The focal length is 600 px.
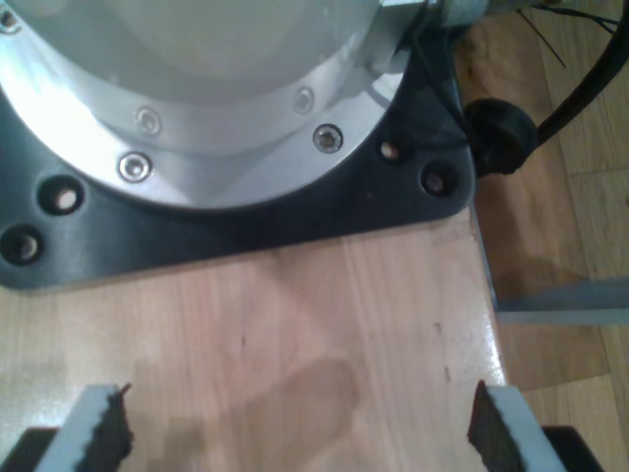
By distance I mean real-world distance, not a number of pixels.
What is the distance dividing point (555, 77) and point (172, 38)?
1081 mm

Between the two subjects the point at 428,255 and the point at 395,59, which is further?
the point at 428,255

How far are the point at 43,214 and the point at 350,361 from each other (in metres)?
0.098

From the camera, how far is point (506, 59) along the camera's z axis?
102.9cm

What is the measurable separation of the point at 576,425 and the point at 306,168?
0.911 m

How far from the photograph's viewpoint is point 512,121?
18.9 centimetres

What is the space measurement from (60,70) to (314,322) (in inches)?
4.18

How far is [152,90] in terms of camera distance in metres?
0.097

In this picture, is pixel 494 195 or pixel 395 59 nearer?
pixel 395 59

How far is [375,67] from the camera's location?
0.137 meters

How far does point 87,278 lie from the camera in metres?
0.170

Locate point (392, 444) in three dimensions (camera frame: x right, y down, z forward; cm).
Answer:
(2.3, 6.1, 18.0)

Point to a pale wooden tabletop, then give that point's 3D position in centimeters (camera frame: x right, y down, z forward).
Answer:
[295,333], at (-0.6, 2.8, 18.1)

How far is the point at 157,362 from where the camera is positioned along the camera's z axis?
0.174m

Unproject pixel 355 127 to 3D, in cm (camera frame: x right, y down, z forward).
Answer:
(1.1, -3.1, 16.7)

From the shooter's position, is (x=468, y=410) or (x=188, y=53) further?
(x=468, y=410)

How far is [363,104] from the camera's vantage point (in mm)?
164

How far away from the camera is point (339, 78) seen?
115 mm
